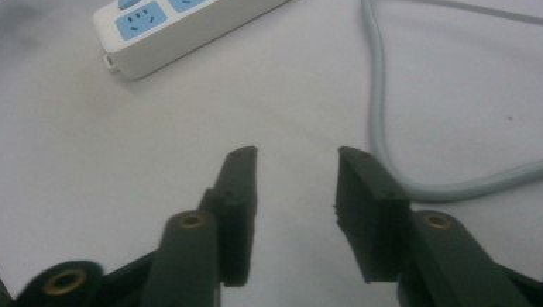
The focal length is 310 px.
front-most of the surface at <110, 158>, the surface at <4, 27>	the surface at <110, 158>
the power strip seen at <191, 20> camera distance	220 millimetres
closer to camera (the surface at <416, 79> vs the surface at <224, 55>)	the surface at <416, 79>
the power strip seen at <191, 20> / the surface at <388, 103> distance	149 millimetres
the surface at <388, 103> depth value	181 millimetres
point-to-point distance the surface at <416, 79>–the surface at <110, 158>	199 millimetres
